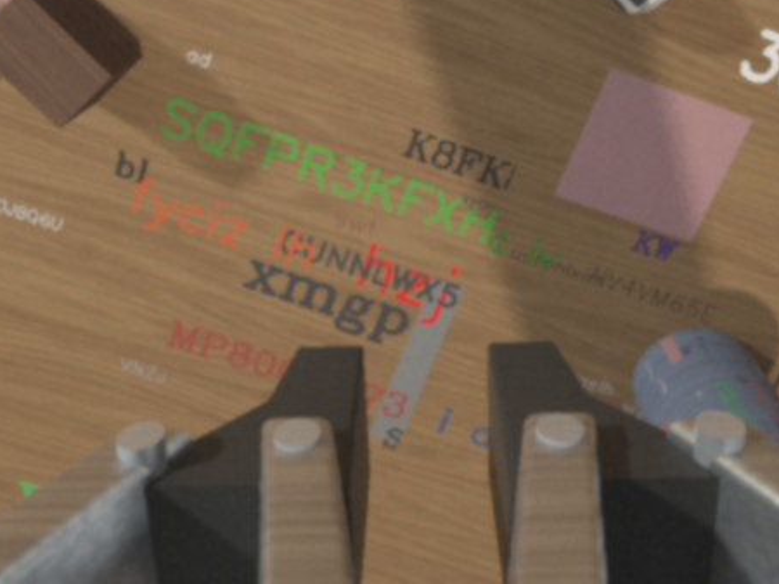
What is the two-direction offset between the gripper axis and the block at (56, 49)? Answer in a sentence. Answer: It needs 0.125m left and 0.007m up.
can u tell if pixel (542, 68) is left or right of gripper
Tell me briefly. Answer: right
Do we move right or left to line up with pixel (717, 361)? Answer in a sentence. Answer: It's right for pixel (717, 361).
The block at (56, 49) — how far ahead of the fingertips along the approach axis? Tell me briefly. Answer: 0.201m in the pointing direction.
